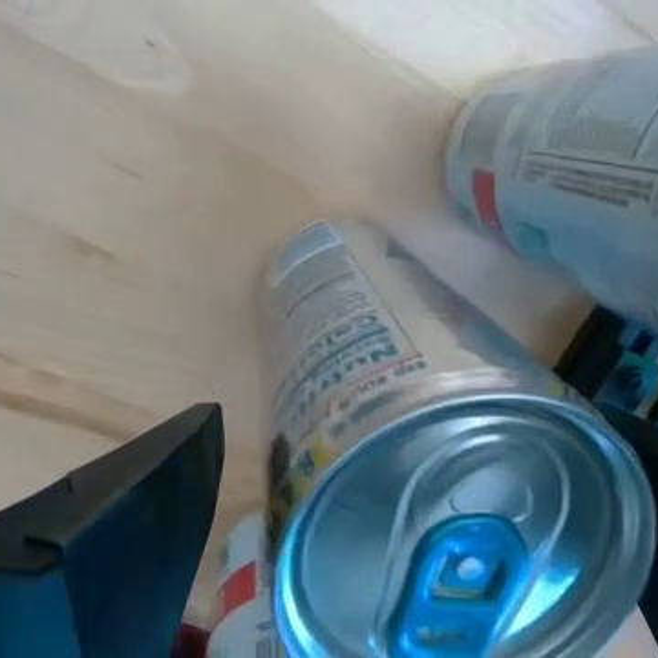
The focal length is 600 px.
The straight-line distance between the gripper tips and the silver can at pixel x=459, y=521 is 3 centimeters.
